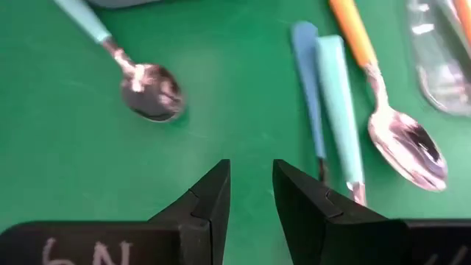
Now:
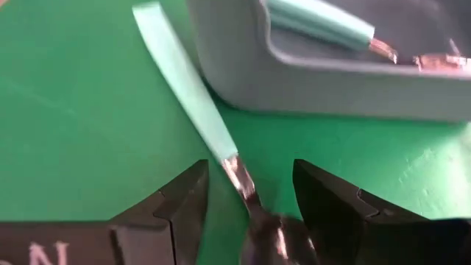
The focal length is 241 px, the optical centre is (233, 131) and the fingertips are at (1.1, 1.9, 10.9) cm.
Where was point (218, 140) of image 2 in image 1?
[93, 27]
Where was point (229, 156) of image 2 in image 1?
[105, 37]
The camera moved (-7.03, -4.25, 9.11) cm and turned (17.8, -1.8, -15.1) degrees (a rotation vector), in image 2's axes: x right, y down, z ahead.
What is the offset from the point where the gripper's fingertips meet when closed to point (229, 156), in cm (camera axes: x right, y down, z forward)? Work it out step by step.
In image 1: (105, 37)
Lens distortion: small
Without the rotation = (105, 37) rotated by (-17.8, 1.8, 15.1) degrees = (141, 91)
Disparity in x = 141 - 229 = -88 px
Pixels from centre = 141 - 233 = -92 px
Depth = (focal length · move right - pixels from centre · move ahead) / disparity = (241 · (-7.03) - (-92) · 9.11) / (-88) = (-1694.23 - (-838.12)) / (-88) = -856.11 / (-88) = 9.7 cm
Right of the camera = (x - centre x) · depth / focal length = (229 - 233) · 9.7 / 241 = -0.2 cm
Down from the camera = (y - centre y) · depth / focal length = (156 - 131) · 9.7 / 241 = 1.0 cm
From the fingertips = (right, down, depth) - fingertips = (-0.2, 1.0, 9.7) - (1.1, 1.9, 10.9) = (-1.3, -0.9, -1.2) cm
Would the fingertips close on that exact spot? maybe
